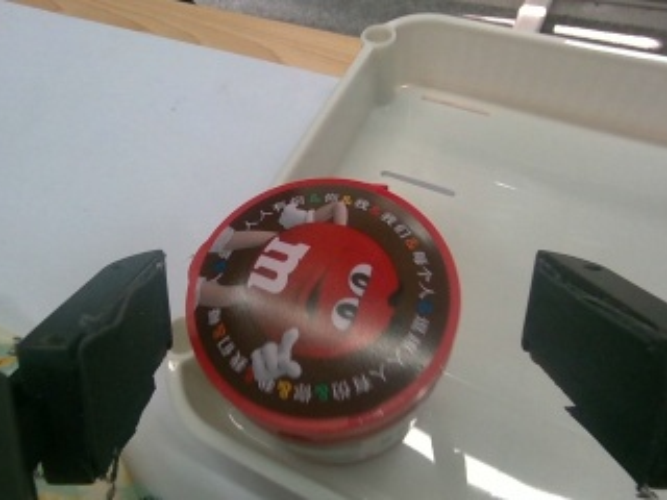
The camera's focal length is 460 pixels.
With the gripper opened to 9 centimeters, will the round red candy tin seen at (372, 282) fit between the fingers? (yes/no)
yes

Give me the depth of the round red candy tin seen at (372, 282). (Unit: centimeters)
Around 11.8 centimeters.

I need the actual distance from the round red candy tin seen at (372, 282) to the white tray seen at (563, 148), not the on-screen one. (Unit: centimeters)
About 14.8 centimeters.

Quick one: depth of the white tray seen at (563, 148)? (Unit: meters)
0.209 meters.

